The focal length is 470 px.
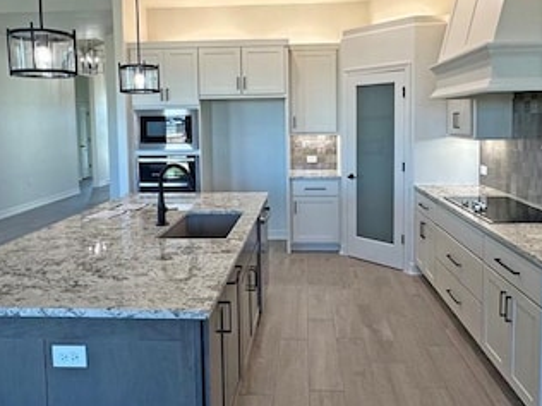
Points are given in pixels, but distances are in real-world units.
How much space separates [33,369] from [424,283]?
3579 millimetres

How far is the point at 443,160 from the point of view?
4513mm

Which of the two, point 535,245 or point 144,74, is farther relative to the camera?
point 144,74

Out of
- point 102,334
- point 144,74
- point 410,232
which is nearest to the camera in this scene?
point 102,334

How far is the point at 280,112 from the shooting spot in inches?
234

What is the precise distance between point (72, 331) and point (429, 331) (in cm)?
264

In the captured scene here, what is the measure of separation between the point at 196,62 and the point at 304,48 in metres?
1.29

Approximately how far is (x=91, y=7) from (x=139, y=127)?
1.73 metres

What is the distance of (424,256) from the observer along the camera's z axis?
172 inches

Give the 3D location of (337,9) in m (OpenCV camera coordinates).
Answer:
(0.83, -2.44, 5.59)

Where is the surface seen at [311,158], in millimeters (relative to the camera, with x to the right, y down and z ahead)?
(519, -596, 5914)

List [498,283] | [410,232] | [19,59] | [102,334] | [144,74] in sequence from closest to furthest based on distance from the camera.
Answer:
[102,334]
[19,59]
[498,283]
[144,74]
[410,232]

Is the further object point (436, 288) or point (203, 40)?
point (203, 40)

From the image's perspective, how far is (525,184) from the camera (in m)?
3.56

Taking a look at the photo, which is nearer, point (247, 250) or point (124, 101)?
point (247, 250)

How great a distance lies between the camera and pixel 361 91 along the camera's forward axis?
4960mm

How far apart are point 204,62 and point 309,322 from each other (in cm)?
322

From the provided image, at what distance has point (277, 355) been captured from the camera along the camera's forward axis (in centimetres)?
325

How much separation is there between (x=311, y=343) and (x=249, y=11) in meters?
4.13

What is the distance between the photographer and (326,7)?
5.59m

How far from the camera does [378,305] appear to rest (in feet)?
13.2

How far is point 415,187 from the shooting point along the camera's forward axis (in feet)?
14.6

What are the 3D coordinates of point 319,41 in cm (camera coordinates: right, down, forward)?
(61, -201, 557)
